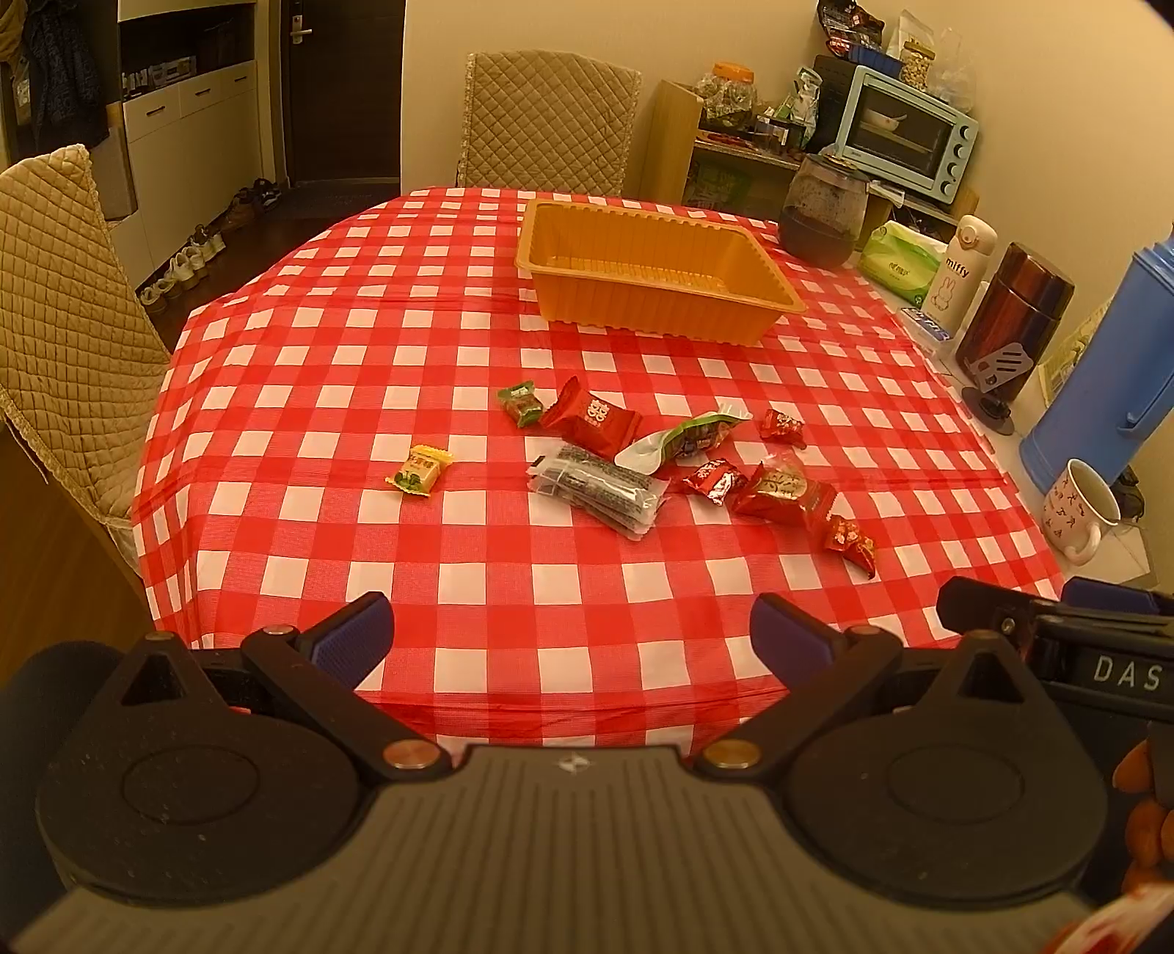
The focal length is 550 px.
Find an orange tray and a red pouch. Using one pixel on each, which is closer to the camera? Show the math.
Orange tray: at (674, 289), depth ~ 45.3 cm
Red pouch: at (588, 422), depth ~ 38.6 cm
Compare the depths: 38.6 < 45.3
Closer to the camera: red pouch
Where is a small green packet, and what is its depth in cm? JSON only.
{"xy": [519, 402], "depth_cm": 40.7}
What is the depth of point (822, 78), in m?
1.136
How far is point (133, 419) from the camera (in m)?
0.779
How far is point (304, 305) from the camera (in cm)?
48.4
